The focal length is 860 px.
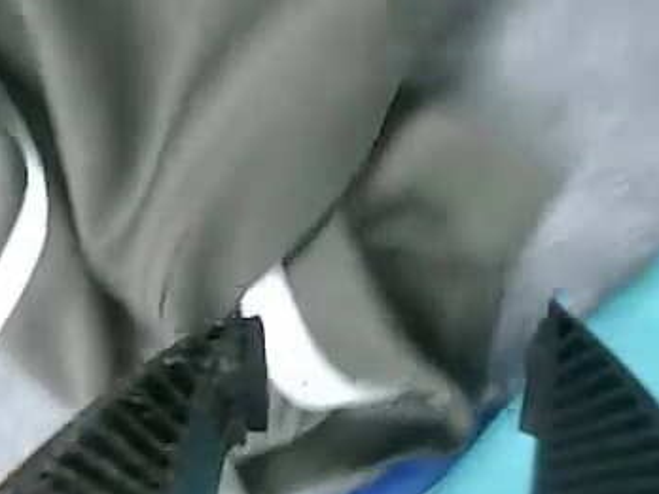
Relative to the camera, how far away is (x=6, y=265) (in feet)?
0.70

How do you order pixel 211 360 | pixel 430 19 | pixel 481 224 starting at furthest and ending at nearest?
pixel 481 224 → pixel 430 19 → pixel 211 360

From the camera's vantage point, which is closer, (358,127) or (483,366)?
(358,127)

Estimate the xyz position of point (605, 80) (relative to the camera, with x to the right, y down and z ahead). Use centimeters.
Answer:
(5.8, -3.5, 18.5)

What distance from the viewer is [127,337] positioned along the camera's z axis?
0.758ft

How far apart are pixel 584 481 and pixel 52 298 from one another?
15.8 centimetres

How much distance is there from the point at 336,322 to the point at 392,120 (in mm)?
50

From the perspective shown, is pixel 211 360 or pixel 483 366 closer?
pixel 211 360

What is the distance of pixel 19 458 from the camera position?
260 millimetres

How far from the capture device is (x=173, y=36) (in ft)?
0.60

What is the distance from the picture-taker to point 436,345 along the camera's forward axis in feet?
0.73

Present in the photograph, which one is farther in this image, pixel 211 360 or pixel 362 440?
pixel 362 440

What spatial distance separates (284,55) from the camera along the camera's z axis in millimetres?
184

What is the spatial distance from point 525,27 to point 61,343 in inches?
5.55

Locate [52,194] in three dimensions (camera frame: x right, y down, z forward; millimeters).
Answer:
(-68, -13, 208)

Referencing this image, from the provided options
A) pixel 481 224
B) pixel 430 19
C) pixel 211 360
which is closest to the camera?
pixel 211 360

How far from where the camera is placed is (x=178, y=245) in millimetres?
205

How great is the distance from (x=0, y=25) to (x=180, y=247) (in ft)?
0.21

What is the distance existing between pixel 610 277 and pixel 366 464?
0.08m

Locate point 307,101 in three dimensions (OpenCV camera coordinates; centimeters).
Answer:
(-0.5, -3.2, 18.8)

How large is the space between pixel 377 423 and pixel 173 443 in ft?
0.42

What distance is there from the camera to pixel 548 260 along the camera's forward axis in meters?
0.21

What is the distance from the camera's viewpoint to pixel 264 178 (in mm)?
196
